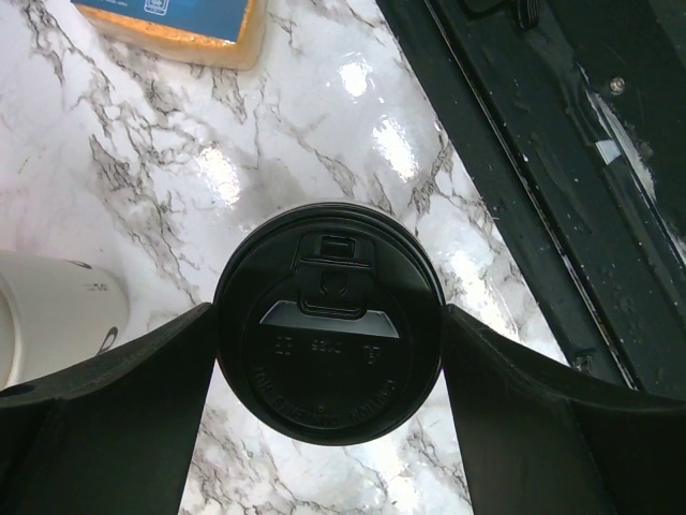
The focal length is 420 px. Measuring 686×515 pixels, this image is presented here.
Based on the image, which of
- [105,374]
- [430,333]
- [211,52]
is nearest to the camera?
[105,374]

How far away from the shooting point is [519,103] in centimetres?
27.8

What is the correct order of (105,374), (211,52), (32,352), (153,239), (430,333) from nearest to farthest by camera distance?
(105,374)
(430,333)
(32,352)
(211,52)
(153,239)

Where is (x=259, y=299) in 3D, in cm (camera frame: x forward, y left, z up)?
(14.4, 2.9, -1.3)

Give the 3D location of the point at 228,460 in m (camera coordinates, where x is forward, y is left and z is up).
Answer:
(0.275, 0.077, -0.130)

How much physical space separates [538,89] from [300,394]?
0.828 feet

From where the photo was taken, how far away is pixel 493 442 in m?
0.096

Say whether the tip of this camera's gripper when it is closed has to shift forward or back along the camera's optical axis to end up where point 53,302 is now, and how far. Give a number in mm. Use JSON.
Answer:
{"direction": "forward", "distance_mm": 42}

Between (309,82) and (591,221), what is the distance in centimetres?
20.9

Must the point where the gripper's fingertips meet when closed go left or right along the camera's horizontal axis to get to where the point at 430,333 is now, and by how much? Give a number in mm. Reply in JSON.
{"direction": "right", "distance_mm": 36}

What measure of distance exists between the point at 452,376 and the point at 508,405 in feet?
0.149

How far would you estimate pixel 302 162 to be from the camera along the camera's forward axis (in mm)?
275

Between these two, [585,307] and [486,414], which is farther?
[585,307]

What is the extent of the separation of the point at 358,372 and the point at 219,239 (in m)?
0.163

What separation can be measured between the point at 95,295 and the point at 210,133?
12.2cm

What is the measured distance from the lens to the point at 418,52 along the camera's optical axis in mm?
280

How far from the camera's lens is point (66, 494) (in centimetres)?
7.0

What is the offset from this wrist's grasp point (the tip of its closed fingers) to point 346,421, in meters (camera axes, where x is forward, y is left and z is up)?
(0.001, -0.007, -0.038)

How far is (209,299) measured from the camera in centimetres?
27.4

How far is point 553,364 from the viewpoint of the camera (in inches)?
3.63

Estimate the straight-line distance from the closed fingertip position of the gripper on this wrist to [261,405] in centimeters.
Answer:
4.0

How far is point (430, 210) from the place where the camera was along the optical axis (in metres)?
0.276

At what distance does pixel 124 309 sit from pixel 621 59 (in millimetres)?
363

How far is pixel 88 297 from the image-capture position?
225 millimetres

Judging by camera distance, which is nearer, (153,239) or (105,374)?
(105,374)

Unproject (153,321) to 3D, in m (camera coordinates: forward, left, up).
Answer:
(0.274, 0.126, -0.038)

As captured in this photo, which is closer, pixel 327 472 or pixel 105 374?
pixel 105 374
